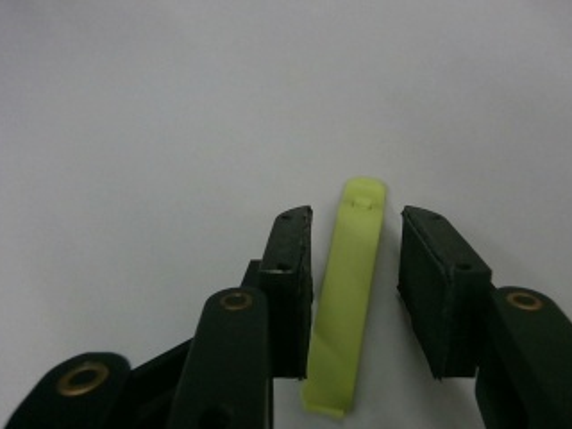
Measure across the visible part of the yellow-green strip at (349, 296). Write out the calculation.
True size: about 1.3 cm
Edge pixels: (321, 292), (368, 300)
Size in the image = sqrt((368 - 321)^2 + (300 - 292)^2) = 48 px
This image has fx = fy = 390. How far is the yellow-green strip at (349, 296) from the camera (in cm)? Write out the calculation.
Depth = focal length * true size / size in the image = 390 * 1.3 / 48 = 10.6 cm
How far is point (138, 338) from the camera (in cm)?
11.3
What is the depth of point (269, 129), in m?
0.135
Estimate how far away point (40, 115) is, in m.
0.145
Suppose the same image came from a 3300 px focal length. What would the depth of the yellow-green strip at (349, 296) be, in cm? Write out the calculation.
Depth = focal length * true size / size in the image = 3300 * 1.3 / 48 = 89.4 cm
